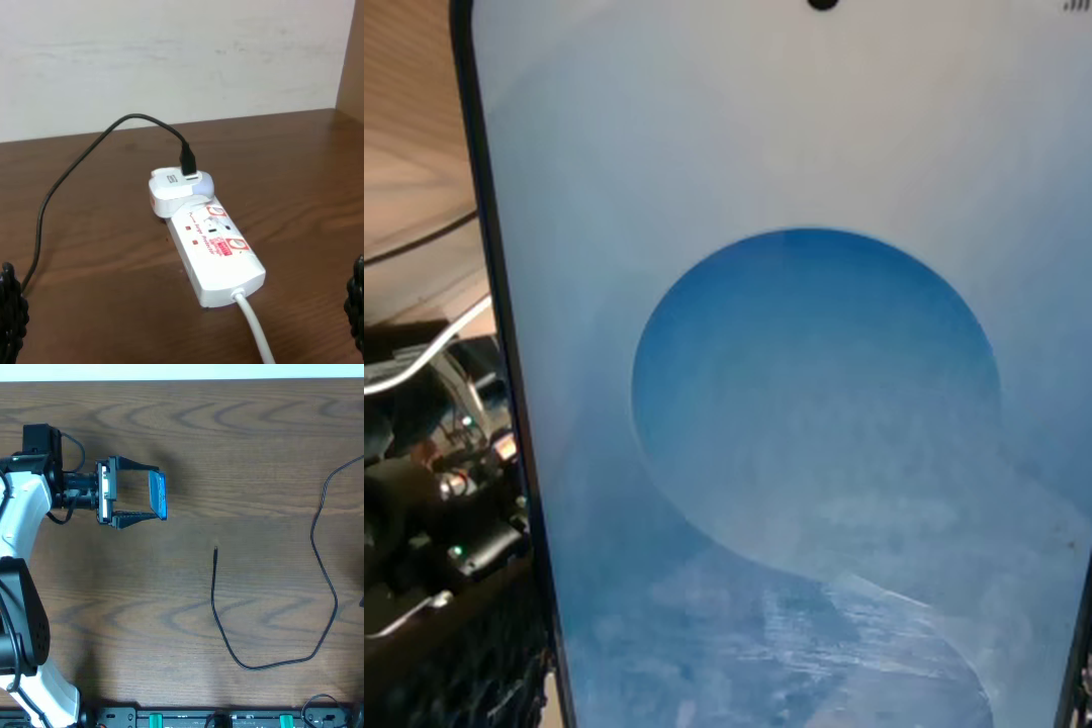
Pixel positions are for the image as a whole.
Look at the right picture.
> in my own camera frame should I move up or down so I'm pointing straight at the phone located at column 815, row 405
Answer in a sentence.
The gripper, to aim squarely at the phone located at column 815, row 405, must move in the image up.
